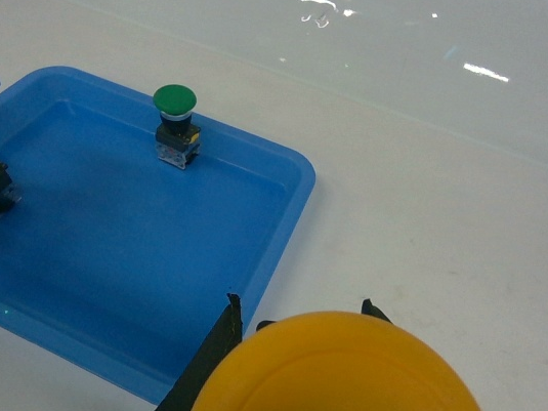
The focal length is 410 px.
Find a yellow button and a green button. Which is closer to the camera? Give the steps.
Yellow button: pixel (337, 397), depth ≈ 6.5 cm
Green button: pixel (175, 113), depth ≈ 35.9 cm
Compare the depths: 6.5 < 35.9
Closer to the camera: yellow button
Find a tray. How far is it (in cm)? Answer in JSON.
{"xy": [132, 248], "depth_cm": 35.3}
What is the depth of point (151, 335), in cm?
30.7
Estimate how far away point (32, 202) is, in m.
0.369
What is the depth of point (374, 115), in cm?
51.9
